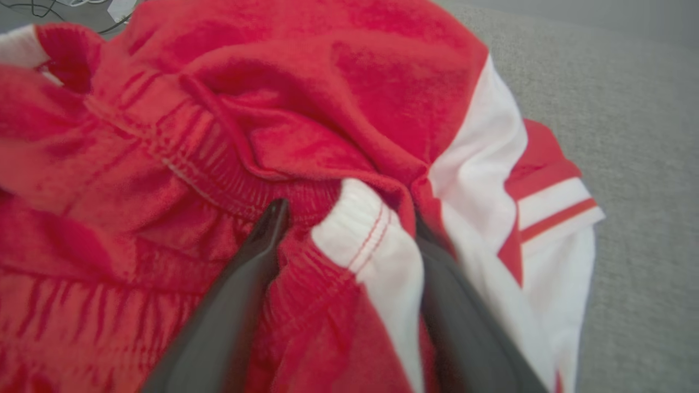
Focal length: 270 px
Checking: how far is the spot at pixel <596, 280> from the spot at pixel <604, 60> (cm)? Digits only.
13.0
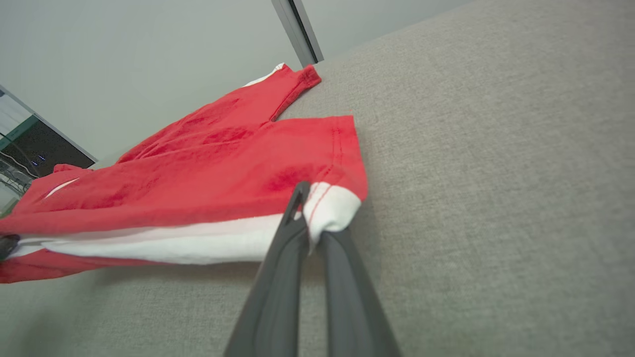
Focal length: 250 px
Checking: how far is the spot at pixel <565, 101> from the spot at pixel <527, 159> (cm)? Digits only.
5.9
